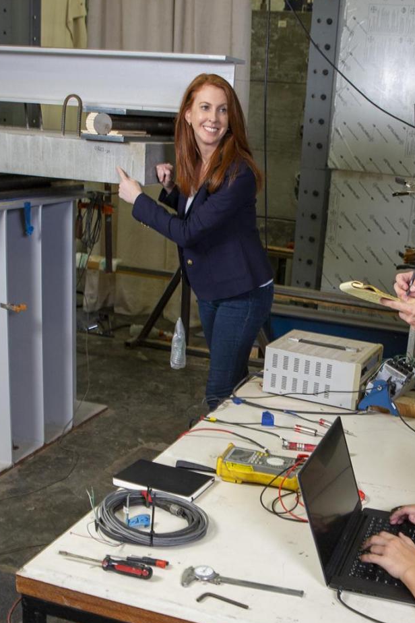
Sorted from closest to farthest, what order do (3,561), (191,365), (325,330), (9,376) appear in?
(3,561) < (9,376) < (325,330) < (191,365)

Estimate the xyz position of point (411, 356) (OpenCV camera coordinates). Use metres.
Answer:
(0.65, 0.14, 2.44)

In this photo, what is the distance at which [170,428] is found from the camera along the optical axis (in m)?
3.46

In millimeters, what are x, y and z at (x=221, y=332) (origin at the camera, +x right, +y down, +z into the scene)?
(49, 69, 2544)

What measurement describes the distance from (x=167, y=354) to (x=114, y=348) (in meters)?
0.31

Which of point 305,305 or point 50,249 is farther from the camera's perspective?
point 305,305

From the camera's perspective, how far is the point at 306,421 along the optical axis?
195 centimetres

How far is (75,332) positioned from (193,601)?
8.06 feet

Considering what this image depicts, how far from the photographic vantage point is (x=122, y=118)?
106 inches

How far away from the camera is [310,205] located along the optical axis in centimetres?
446

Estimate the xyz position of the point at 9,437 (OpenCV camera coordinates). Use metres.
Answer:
(-0.74, 0.48, 2.98)

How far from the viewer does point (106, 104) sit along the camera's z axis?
8.58 ft

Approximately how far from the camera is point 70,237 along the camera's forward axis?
3.26m

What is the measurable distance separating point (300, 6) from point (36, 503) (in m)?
3.93

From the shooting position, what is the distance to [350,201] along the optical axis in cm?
462

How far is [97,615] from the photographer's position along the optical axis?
122cm

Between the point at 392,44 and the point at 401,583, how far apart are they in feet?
12.2

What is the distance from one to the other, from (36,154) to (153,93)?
41 centimetres

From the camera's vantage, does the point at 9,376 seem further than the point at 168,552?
Yes

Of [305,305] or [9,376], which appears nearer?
[9,376]

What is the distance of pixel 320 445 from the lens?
4.44 feet

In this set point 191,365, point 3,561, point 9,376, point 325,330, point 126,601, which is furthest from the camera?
point 191,365

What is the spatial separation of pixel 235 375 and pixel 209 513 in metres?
1.16
